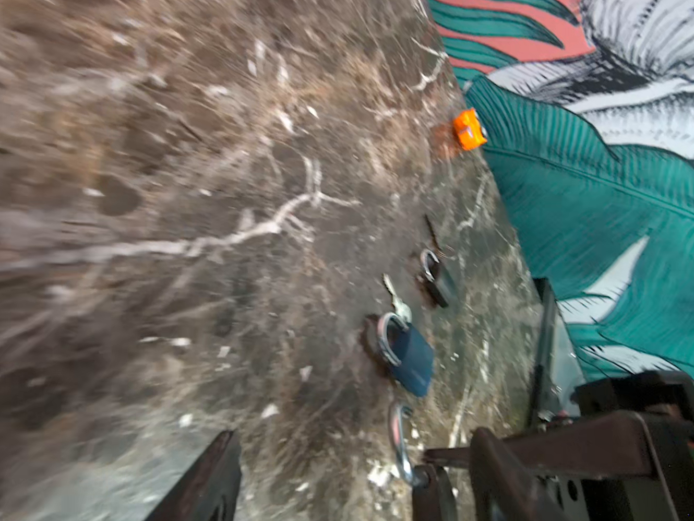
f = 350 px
**How far left or right should I steer the arm to line up with the small orange toy? Use meters.**
0.154 right

**Check the distance from my fingertips to the key located at x=401, y=308. Use meters.**
0.186

**The blue padlock located at x=405, y=350 within 0.1 meters of the fingers' ends? True or false?**
False

**How should the TCP move vertically in its camera image, up or down, to point straight at the small orange toy?**
up

**In a straight line, how far is the black padlock located at x=436, y=277 from the fingertips? Use meters.**
0.231

**Suppose you drive the end effector forward by 0.9 meters. Would you still come up short of the small orange toy? True or false?**
False

